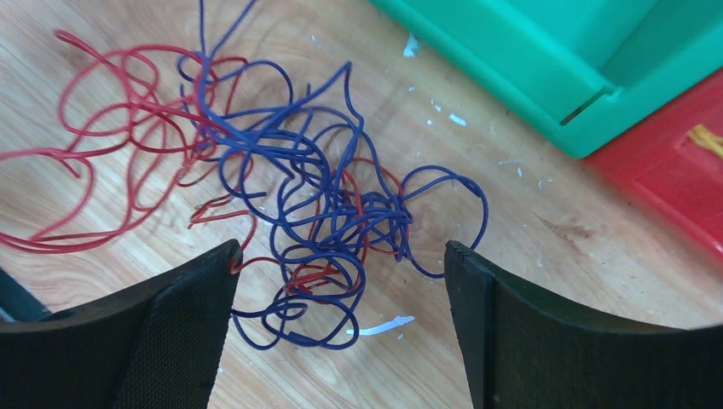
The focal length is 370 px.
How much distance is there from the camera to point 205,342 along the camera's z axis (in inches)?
4.43

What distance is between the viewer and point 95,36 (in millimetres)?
189

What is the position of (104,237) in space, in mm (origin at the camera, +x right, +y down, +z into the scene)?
(-134, 18, 191)

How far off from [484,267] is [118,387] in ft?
0.31

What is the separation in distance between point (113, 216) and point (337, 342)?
0.437 feet

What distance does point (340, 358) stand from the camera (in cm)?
18.2

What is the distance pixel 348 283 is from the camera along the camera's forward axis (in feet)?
0.59

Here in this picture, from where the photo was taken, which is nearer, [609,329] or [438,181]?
[609,329]

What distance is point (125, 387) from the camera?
75 millimetres

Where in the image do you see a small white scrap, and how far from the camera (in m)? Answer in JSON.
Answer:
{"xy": [379, 329], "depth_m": 0.180}

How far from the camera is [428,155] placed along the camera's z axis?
176 millimetres

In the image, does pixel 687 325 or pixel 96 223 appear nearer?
pixel 687 325

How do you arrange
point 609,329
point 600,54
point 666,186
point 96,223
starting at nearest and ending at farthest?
1. point 609,329
2. point 666,186
3. point 600,54
4. point 96,223

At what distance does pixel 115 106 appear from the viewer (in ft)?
0.62

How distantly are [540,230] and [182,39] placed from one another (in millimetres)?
201

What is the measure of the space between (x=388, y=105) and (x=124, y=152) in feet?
0.46

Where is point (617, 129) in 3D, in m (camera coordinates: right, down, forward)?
(0.091, -0.026, 0.128)

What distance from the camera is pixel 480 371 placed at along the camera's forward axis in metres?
0.11
